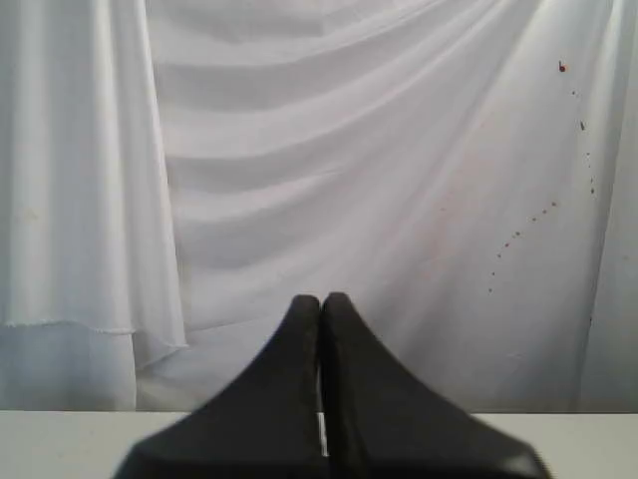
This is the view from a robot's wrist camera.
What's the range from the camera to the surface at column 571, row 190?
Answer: Estimated at 0.878 meters.
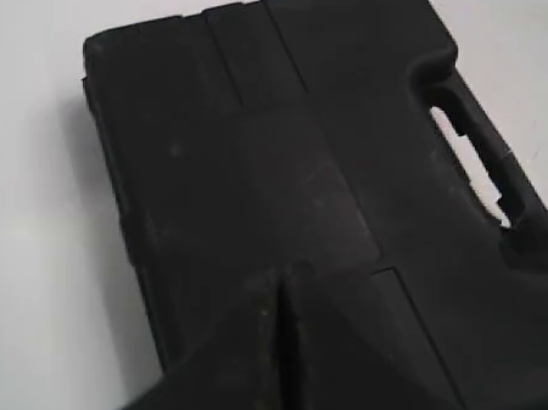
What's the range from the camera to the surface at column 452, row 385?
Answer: Estimated at 0.258 meters.
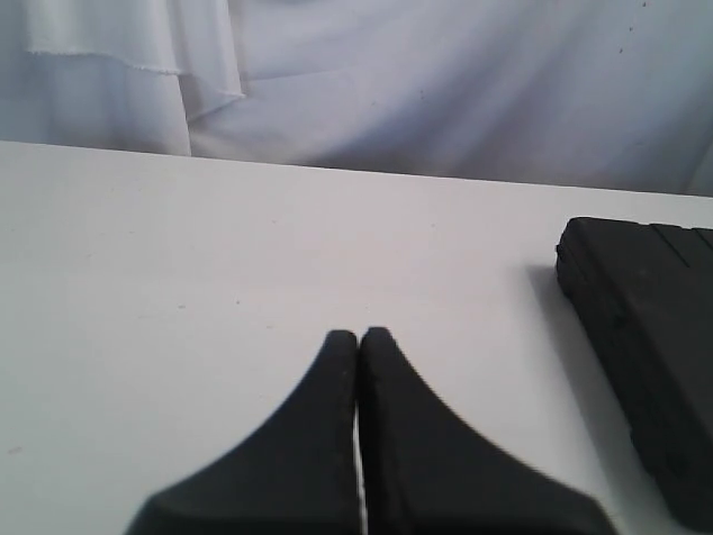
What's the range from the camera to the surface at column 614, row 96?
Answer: Estimated at 0.817 meters.
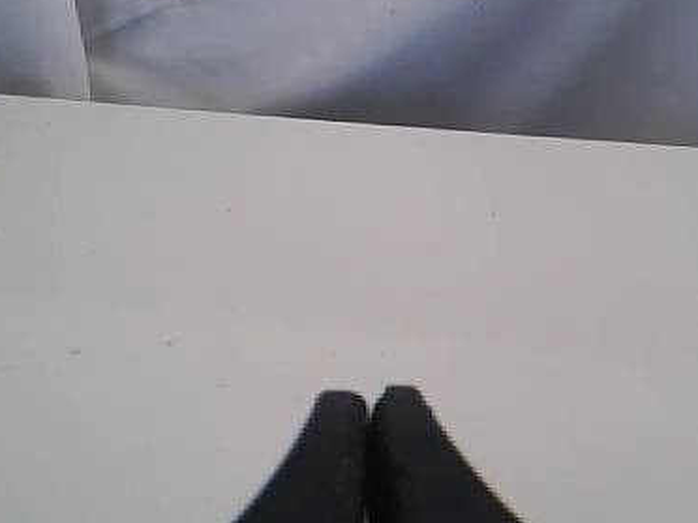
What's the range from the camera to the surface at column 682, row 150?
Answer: Estimated at 0.652 meters.
